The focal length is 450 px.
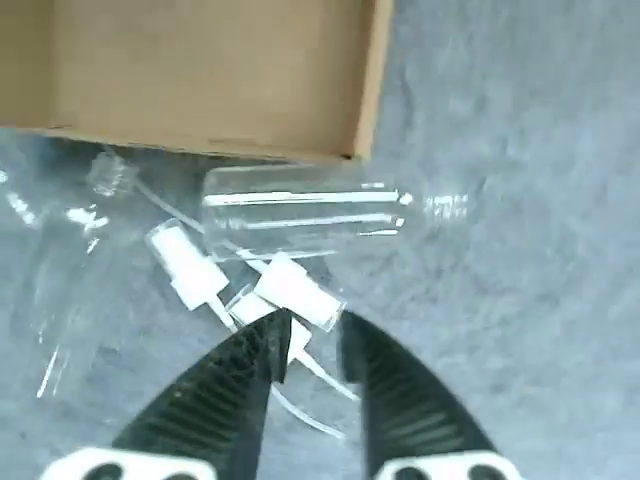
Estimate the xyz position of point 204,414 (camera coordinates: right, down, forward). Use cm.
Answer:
(-2.3, 3.2, 8.4)

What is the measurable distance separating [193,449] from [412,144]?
174mm

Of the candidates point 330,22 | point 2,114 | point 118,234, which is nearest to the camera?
point 2,114

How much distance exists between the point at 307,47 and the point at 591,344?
0.20m

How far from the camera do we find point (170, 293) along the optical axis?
9.19 inches

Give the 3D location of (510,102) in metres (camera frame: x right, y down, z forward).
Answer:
(0.084, -0.065, 0.213)

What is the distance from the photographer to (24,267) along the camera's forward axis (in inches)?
9.20

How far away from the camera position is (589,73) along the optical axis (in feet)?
0.69

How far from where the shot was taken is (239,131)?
21.8cm

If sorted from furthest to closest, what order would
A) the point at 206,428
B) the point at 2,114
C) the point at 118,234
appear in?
1. the point at 118,234
2. the point at 2,114
3. the point at 206,428

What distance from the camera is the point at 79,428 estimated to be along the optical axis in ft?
0.82

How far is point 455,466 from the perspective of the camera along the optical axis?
7.8 centimetres

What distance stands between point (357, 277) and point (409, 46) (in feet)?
0.37

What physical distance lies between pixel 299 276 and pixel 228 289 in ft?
0.14

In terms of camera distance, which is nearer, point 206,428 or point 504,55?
point 206,428

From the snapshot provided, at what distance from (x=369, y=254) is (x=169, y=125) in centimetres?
11.6

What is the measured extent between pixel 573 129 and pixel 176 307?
0.21 metres

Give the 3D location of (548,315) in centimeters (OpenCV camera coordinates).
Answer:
(11.0, 3.8, 22.9)

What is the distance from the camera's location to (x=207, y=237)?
22.7 centimetres

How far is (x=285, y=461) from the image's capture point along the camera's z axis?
24.9cm

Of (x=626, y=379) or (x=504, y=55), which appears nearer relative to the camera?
(x=504, y=55)

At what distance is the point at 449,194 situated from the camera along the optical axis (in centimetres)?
22.0
